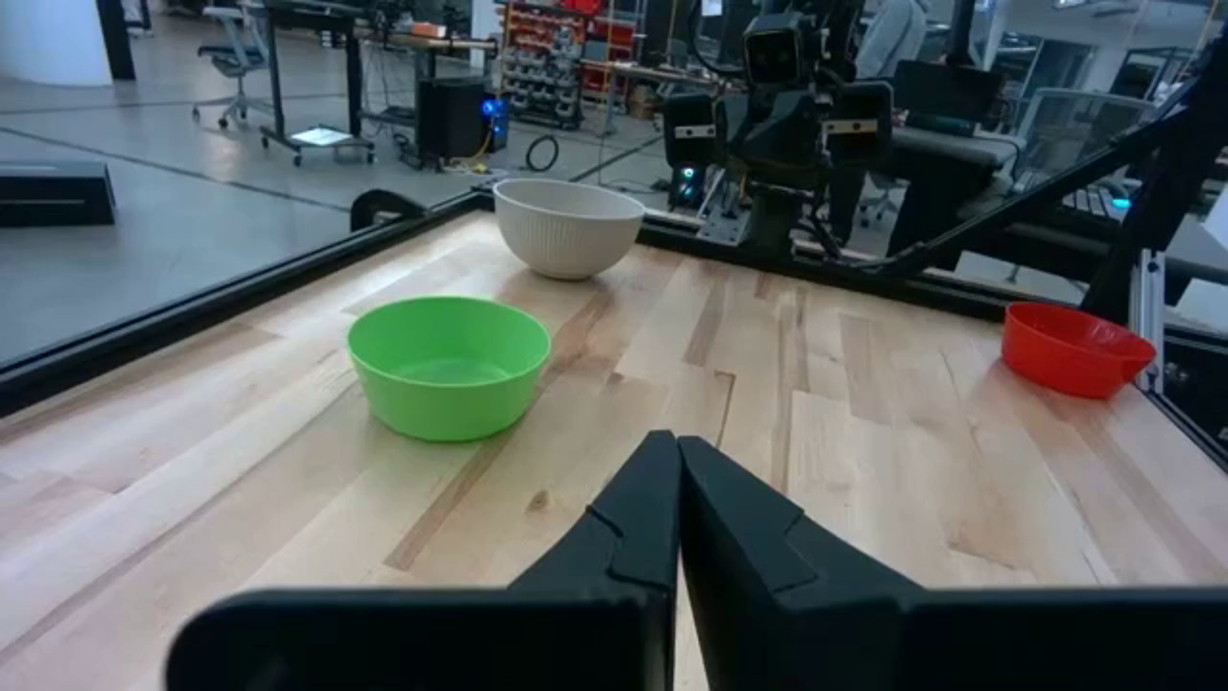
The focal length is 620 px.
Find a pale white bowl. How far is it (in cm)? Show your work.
Position in the image: (568, 223)
Opposite edges: (498, 219), (633, 241)
Size in the image = √((633 - 498)² + (241 - 219)²) = 137 px
Physical size ≈ 12.6 cm
Depth = focal length · physical size / size in the image = 620 · 12.6 / 137 = 57.0 cm
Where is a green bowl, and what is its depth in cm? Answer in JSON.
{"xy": [449, 354], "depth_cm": 43.0}
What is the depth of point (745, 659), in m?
0.067
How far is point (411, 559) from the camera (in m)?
0.278
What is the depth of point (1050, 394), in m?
0.558
